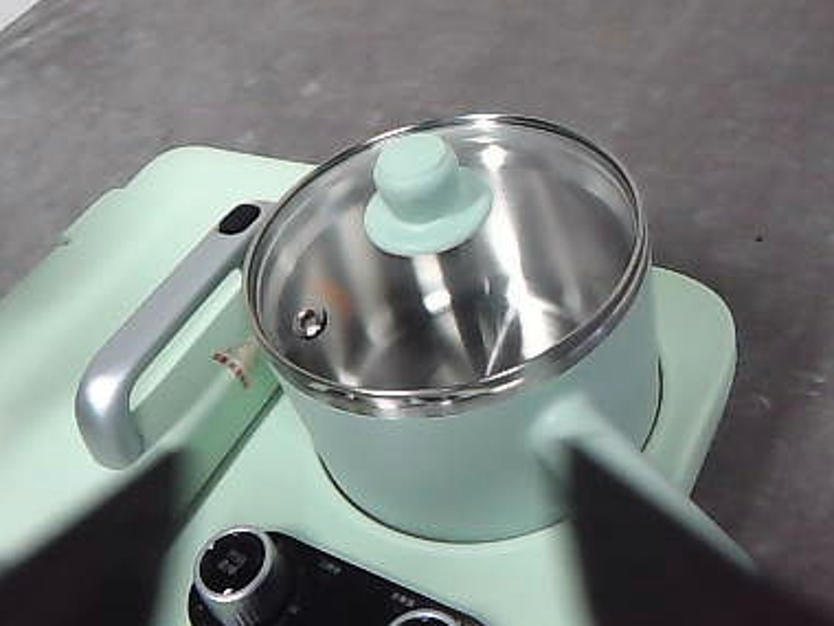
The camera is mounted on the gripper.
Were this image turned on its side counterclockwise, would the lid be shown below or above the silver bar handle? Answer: above
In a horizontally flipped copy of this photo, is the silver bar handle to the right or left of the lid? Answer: right
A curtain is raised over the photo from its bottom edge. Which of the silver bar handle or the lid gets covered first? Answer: the silver bar handle
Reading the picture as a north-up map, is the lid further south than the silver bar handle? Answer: no
